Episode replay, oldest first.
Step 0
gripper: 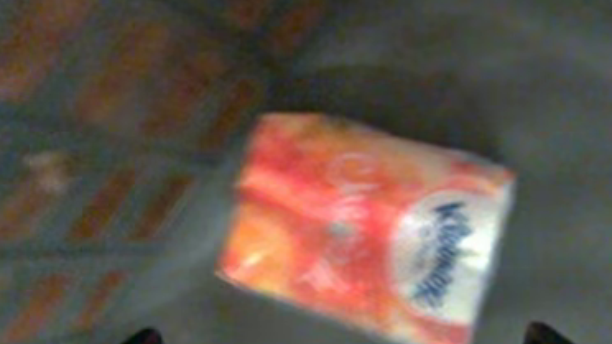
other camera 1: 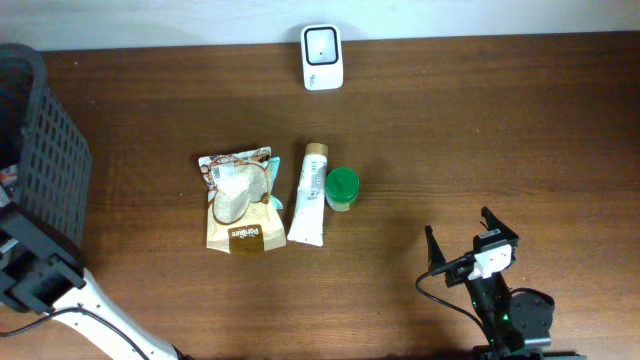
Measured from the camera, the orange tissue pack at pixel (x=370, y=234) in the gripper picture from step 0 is 14.6 cm away.
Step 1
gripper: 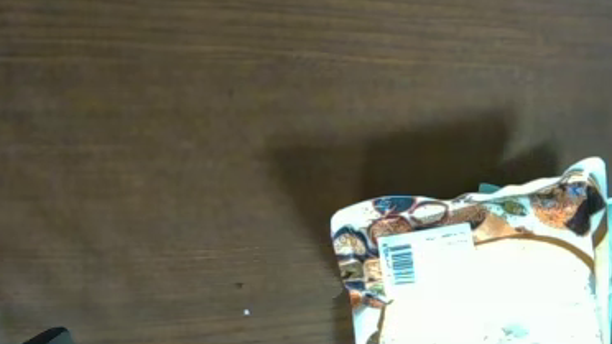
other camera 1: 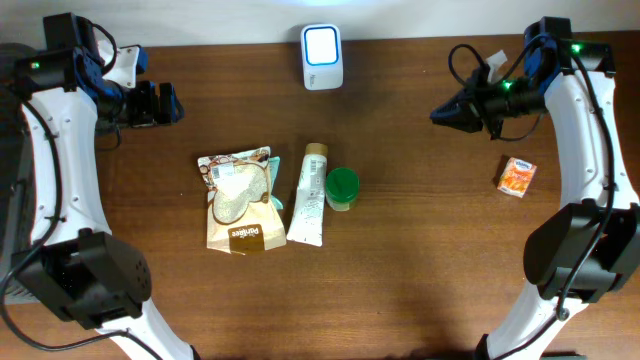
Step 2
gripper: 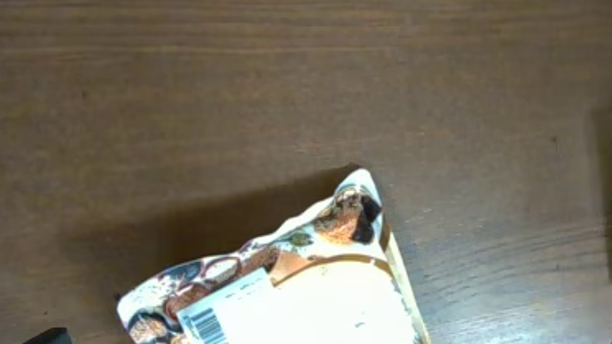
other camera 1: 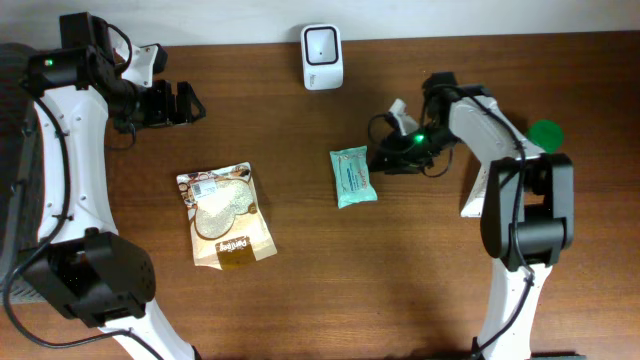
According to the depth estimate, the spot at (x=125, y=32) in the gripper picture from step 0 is 12.0 cm from the camera.
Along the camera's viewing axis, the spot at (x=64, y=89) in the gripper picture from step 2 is 28.0 cm out.
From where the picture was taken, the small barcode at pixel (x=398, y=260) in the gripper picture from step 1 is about 27.7 cm away.
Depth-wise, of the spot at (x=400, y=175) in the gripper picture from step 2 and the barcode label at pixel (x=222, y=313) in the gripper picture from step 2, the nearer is the barcode label at pixel (x=222, y=313) in the gripper picture from step 2.
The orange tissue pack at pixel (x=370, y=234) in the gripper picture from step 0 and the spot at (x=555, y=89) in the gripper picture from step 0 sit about 6.8 cm from each other.
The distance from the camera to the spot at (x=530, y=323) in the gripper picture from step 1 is 28.9 cm.
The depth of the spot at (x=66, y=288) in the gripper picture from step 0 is 16.5 cm.
